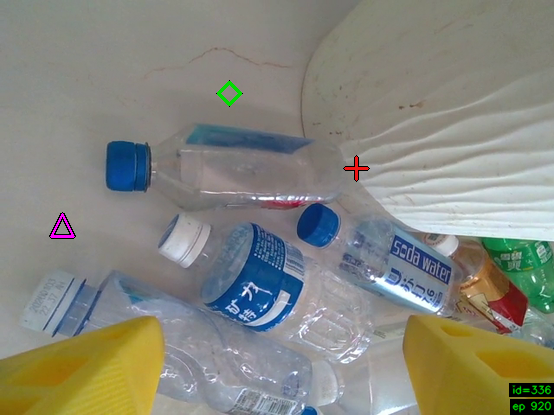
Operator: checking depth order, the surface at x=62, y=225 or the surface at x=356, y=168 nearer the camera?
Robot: the surface at x=62, y=225
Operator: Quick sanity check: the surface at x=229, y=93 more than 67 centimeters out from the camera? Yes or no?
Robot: no
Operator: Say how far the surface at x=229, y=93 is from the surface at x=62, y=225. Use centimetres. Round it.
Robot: 15 centimeters
